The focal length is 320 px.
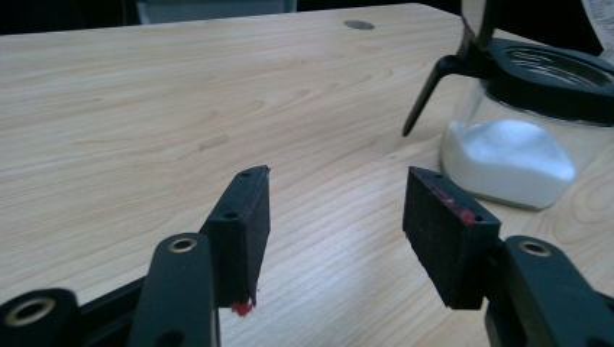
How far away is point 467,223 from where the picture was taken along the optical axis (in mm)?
69

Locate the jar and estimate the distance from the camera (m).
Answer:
[516, 130], 0.175 m

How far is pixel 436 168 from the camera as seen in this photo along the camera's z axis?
23.0 cm

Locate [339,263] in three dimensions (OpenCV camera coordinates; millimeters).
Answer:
(16, 46, 160)

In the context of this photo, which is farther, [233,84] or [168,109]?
[233,84]

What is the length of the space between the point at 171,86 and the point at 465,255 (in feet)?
0.924

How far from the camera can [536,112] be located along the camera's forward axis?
0.161m

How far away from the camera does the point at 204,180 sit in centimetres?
19.6

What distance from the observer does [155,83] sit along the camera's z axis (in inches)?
11.17

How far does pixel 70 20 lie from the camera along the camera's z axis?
3.792 feet

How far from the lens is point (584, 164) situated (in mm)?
177

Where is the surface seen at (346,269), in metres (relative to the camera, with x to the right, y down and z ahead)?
(0.020, 0.048, 0.158)

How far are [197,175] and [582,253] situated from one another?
23.4 centimetres

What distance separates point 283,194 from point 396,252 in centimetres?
7.4

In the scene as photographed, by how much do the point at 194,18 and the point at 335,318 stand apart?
5.363 feet

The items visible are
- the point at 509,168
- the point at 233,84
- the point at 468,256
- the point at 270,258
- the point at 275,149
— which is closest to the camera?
the point at 468,256

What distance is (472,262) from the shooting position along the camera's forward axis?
7.1 centimetres

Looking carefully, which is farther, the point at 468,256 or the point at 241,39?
the point at 241,39
